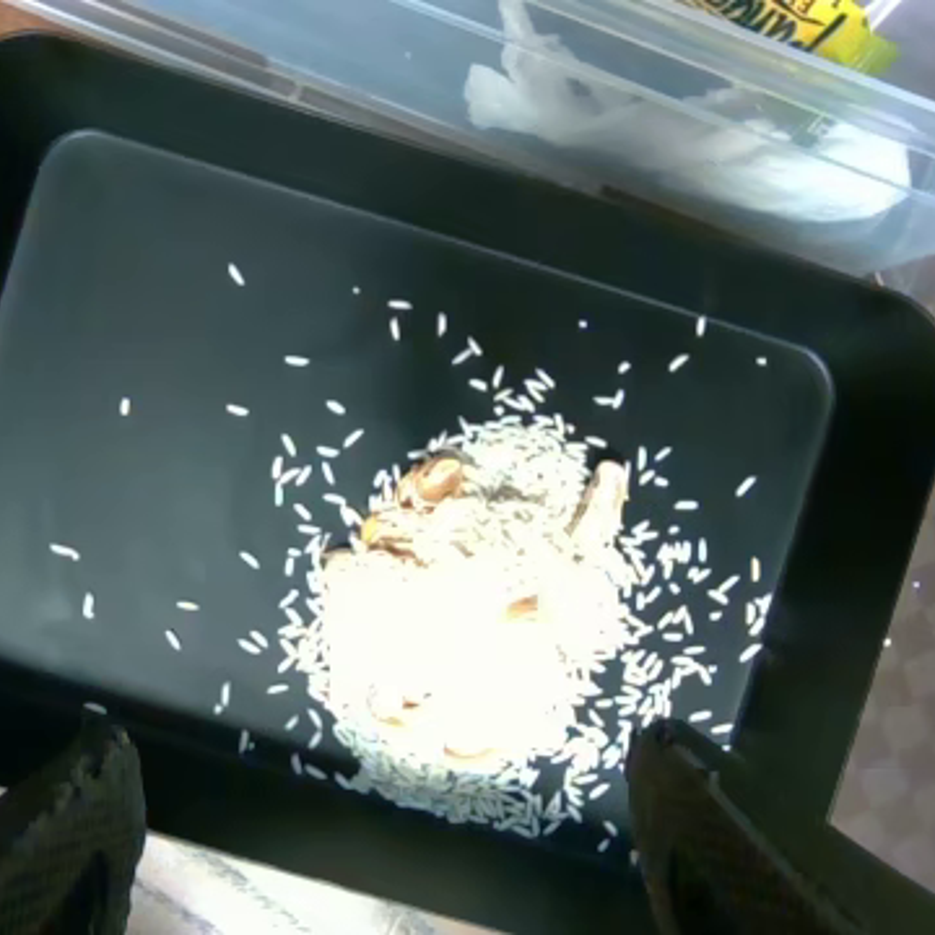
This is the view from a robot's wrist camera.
The forward distance from the fingertips along the gripper's axis to the black tray seen at 120,177 is 189 mm.
To bring the tool in line with the black tray seen at 120,177, nudge it left.
As shown by the wrist cam, the gripper reaches the black tray seen at 120,177 in aim by moving up.
